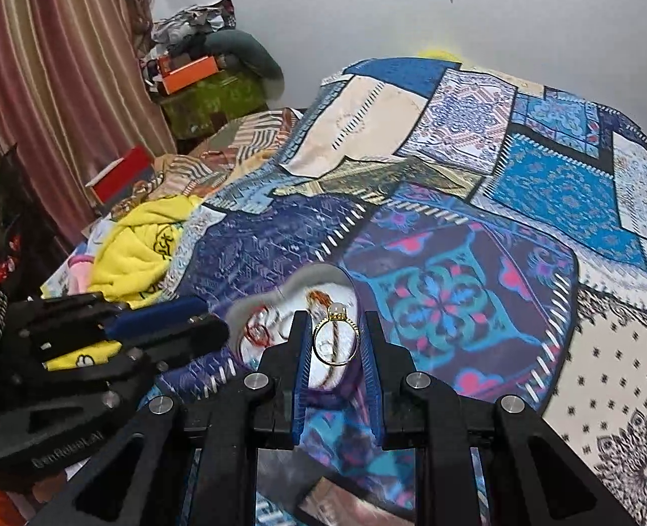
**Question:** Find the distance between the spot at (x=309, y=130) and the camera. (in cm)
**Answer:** About 52.2 centimetres

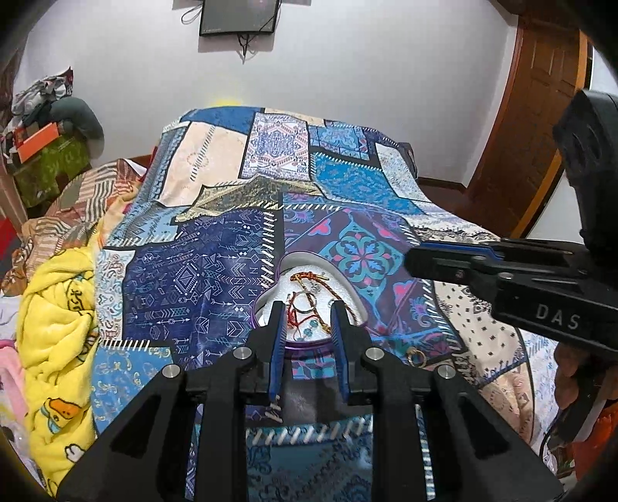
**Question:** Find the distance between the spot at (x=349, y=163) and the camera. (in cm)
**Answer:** About 62.8 centimetres

